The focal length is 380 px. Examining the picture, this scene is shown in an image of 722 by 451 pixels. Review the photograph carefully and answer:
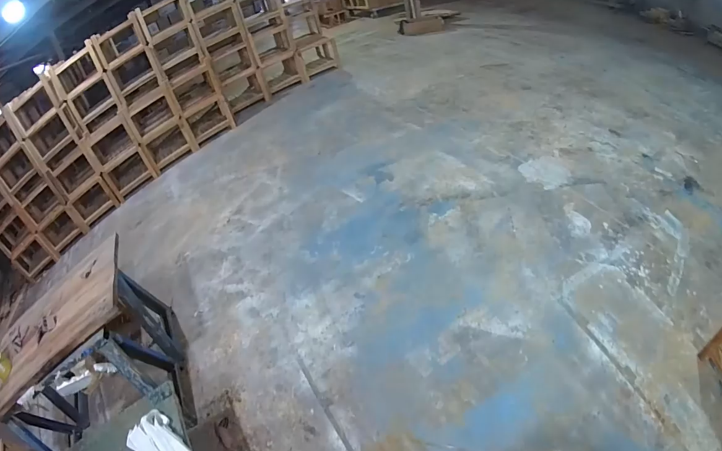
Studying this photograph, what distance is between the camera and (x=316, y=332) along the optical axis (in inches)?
70.93

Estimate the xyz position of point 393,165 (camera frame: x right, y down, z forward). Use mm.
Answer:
(222, -422, 2650)

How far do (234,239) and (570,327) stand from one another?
205.9 centimetres

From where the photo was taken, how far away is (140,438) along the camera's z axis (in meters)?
1.074

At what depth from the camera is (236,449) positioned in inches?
55.65

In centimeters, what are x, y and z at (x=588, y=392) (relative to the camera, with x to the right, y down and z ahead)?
(95.6, 67.5, 127.8)

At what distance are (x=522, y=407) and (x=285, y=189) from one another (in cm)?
208.7

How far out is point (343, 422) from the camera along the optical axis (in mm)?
1437

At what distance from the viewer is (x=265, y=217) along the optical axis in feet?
8.279

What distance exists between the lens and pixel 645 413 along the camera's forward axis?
1.106 metres

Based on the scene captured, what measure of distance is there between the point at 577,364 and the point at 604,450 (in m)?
0.423

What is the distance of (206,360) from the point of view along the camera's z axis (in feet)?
5.952

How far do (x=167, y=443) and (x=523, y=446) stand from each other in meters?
1.334

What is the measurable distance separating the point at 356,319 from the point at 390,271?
33.2 cm

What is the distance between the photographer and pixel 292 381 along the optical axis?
1634 mm

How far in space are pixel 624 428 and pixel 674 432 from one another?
0.239 m

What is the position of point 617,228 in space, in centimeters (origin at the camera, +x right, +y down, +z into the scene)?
(147.5, -4.4, 186.0)

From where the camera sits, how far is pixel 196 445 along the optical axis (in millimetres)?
1447
